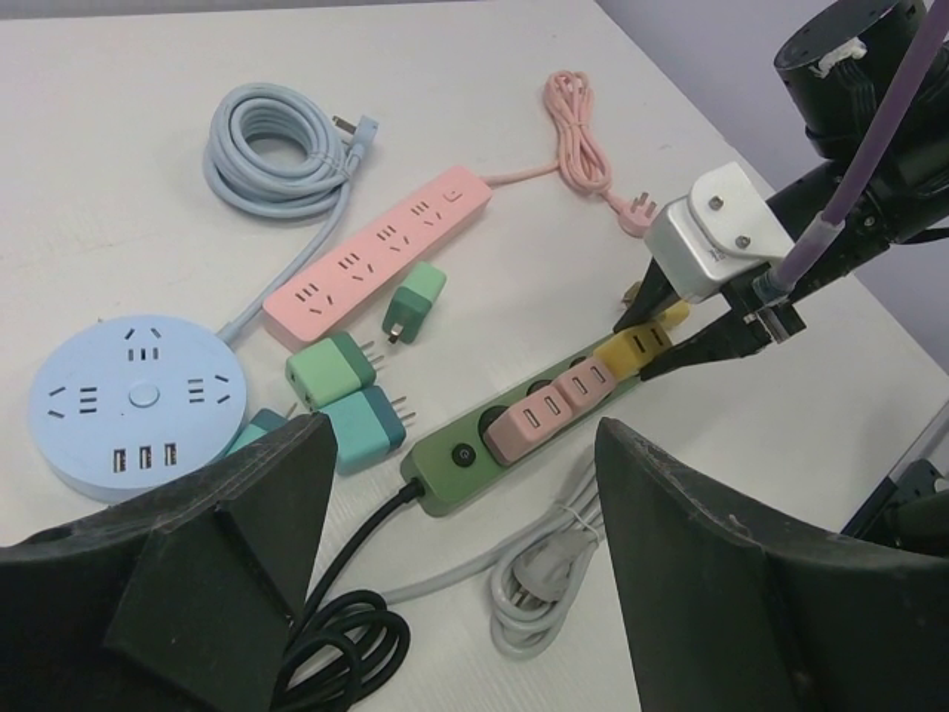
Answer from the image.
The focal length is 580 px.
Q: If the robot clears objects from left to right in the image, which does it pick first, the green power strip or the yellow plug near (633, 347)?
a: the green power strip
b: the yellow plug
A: a
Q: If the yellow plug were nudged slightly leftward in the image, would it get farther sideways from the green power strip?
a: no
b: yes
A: a
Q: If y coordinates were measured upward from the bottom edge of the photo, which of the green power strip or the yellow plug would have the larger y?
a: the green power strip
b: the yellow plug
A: b
